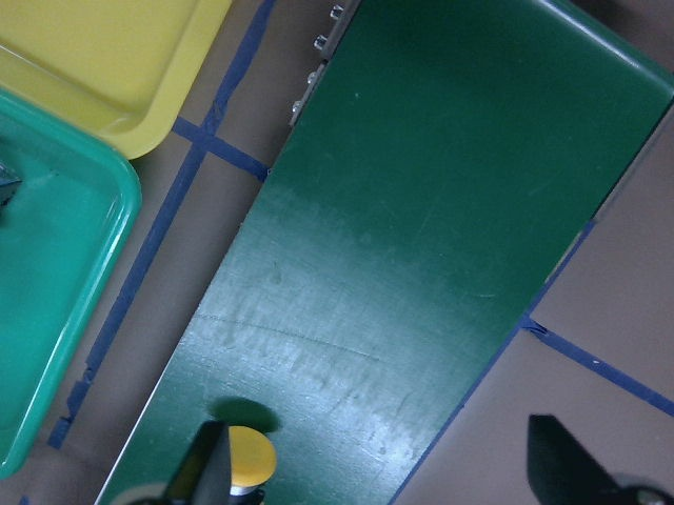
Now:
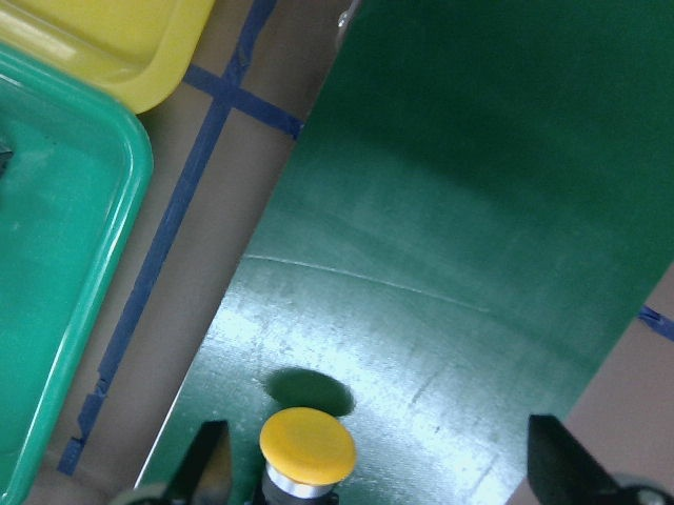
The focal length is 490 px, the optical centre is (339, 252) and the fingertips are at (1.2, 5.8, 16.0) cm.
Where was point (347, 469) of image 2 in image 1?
[269, 473]
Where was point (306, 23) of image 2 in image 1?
[272, 87]
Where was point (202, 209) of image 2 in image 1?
[180, 232]
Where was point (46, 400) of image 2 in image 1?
[44, 385]
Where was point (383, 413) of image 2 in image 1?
[300, 430]
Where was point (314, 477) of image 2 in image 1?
[241, 480]
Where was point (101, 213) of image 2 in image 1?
[95, 233]
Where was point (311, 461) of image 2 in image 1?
[241, 467]
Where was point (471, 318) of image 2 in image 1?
[368, 361]
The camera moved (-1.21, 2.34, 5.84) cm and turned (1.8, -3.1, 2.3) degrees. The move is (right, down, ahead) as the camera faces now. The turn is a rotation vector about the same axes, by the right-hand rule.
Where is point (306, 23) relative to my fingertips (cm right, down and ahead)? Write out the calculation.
Same point in image 1: (272, 87)
Lens distortion: small
Corrected for the turn = (272, 87) rotated by (-1.8, 3.1, -2.3) degrees = (293, 107)
Shift in y = 107 - 23 = 84 px
Pixels from centre = 107 - 252 = -145 px
Depth = (focal length × move down - pixels from centre × move ahead) / shift = (490 × 2.34 - (-145) × 5.84) / 84 = (1146.6 - (-846.8)) / 84 = 1993.4 / 84 = 23.7 cm
Right of the camera = (x - centre x) × depth / focal length = (306 - 339) × 23.7 / 490 = -1.6 cm
Down from the camera = (y - centre y) × depth / focal length = (23 - 252) × 23.7 / 490 = -11.1 cm
Offset = (right, down, depth) - fingertips = (-1.6, -11.1, 23.7) - (1.2, 5.8, 16.0) = (-2.8, -16.9, 7.7) cm
If I closed now, would that point be between the fingertips? no
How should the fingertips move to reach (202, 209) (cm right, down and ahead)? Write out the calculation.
Same point in image 1: (180, 232)
Lens distortion: small
Corrected for the turn = (180, 232) rotated by (-1.8, 3.1, -2.3) degrees = (209, 253)
Shift in y = 253 - 209 = 44 px
Pixels from centre = 253 - 252 = 1 px
Depth = (focal length × move down - pixels from centre × move ahead) / shift = (490 × 2.34 - 1 × 5.84) / 44 = (1146.6 - 5.84) / 44 = 1140.76 / 44 = 25.9 cm
Right of the camera = (x - centre x) × depth / focal length = (202 - 339) × 25.9 / 490 = -7.2 cm
Down from the camera = (y - centre y) × depth / focal length = (209 - 252) × 25.9 / 490 = -2.3 cm
Offset = (right, down, depth) - fingertips = (-7.2, -2.3, 25.9) - (1.2, 5.8, 16.0) = (-8.4, -8.1, 9.9) cm
If I closed now, would that point be between the fingertips? no
